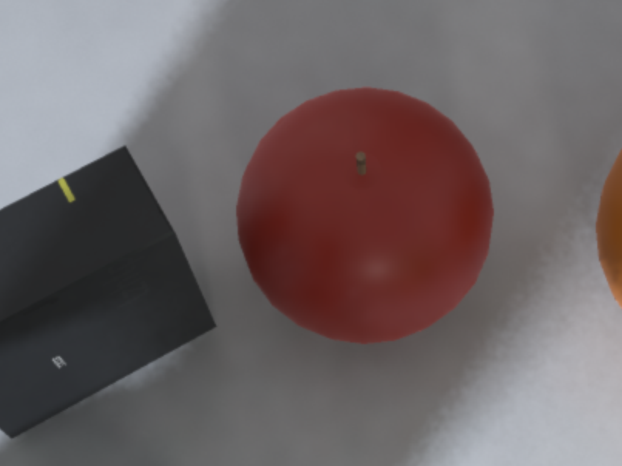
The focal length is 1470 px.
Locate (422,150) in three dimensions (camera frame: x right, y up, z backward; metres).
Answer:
(0.031, 0.023, -0.407)

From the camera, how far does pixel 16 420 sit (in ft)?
1.450

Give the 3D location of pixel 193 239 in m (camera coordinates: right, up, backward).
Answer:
(-0.037, -0.002, -0.474)

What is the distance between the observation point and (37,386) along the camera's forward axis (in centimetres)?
42.7

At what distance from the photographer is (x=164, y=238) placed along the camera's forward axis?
1.253 ft

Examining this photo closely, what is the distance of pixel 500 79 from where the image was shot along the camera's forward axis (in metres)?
0.486

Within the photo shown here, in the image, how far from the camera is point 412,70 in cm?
49.0

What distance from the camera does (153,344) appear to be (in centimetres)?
44.7

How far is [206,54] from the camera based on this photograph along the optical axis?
496 mm

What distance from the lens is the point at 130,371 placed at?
456 mm

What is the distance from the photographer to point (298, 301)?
0.414 m

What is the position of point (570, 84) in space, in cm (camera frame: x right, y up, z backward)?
(8.6, 5.0, -48.4)
